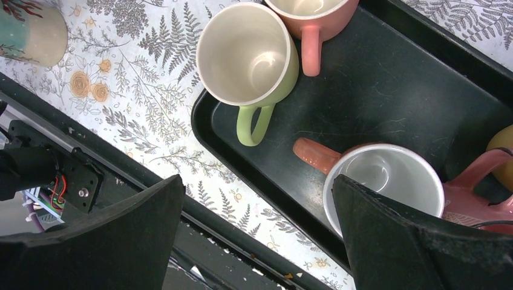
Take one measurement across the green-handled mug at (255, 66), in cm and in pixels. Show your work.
Physical size ~ 7.7 cm
Opposite edges: (212, 95), (293, 43)
Size in the image = sqrt((293 - 212)**2 + (95 - 43)**2) = 96 px
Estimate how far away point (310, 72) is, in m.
0.22
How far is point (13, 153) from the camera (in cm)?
36.1
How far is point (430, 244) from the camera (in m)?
0.06
